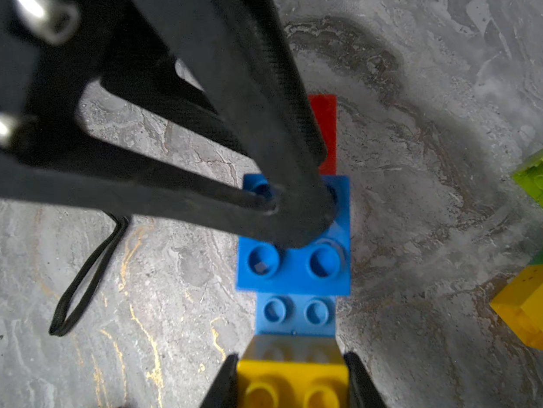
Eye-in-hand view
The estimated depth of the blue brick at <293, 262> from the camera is 91 mm.
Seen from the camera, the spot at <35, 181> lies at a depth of 60 mm.
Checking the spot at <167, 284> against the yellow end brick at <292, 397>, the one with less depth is the yellow end brick at <292, 397>.
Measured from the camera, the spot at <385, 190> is 217 mm away.
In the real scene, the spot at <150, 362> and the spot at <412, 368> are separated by 178 mm, point to point.
